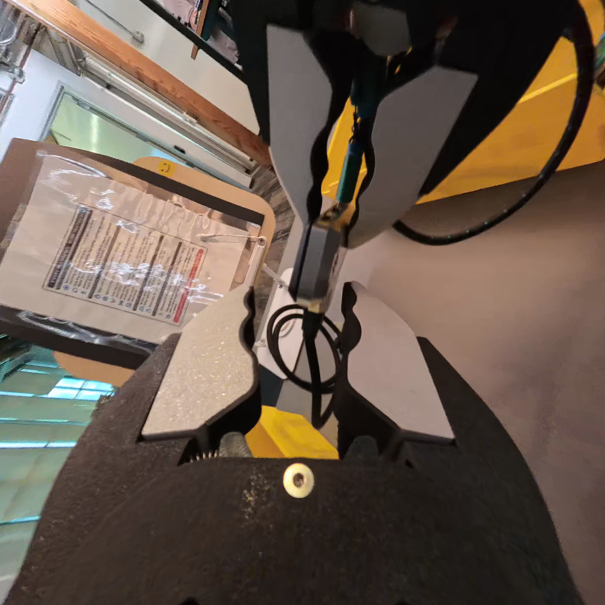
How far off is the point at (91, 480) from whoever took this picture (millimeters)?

52 millimeters

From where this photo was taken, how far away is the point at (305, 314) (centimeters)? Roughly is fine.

14 centimeters

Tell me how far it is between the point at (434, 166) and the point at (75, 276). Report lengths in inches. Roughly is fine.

17 inches

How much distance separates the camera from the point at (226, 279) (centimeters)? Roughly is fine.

40 centimeters

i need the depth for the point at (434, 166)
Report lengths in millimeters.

97 millimeters

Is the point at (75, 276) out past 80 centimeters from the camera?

No

